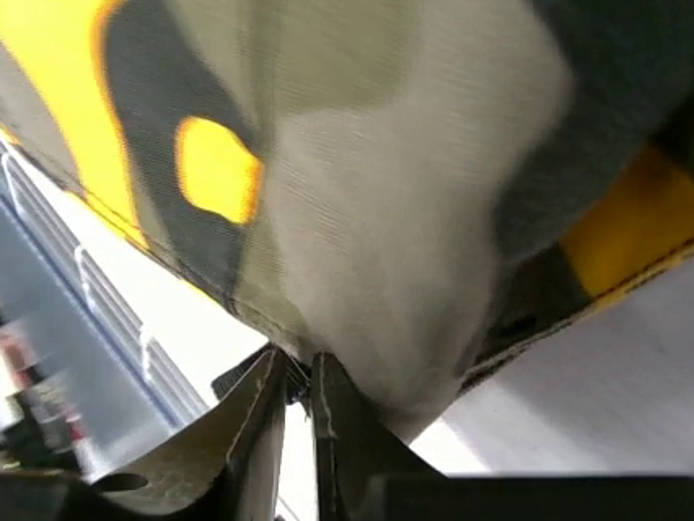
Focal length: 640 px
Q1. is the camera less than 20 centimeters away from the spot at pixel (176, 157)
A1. yes

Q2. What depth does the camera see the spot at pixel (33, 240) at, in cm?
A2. 47.1 centimeters

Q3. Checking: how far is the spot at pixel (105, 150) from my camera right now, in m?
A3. 0.152 meters

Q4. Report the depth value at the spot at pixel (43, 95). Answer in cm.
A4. 15.7 centimeters

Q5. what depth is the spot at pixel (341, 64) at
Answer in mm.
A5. 85 millimeters

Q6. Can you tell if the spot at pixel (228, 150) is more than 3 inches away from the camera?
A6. yes

